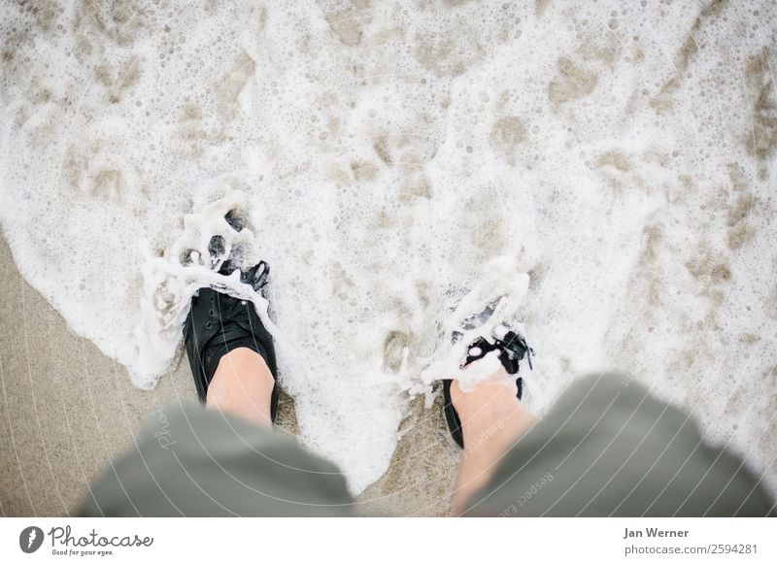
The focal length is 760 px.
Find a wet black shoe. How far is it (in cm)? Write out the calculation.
Pixel: (226, 330)
Edge pixels: (203, 402), (234, 268)
Size in the image = sqrt((234 - 203)^2 + (402 - 268)^2) = 138 px
Actual size: about 17.0 cm
Depth = focal length * actual size / size in the image = 760 * 17.0 / 138 = 93.6 cm
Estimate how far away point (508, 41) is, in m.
0.94
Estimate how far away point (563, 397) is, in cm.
93.3
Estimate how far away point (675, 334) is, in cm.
93.4
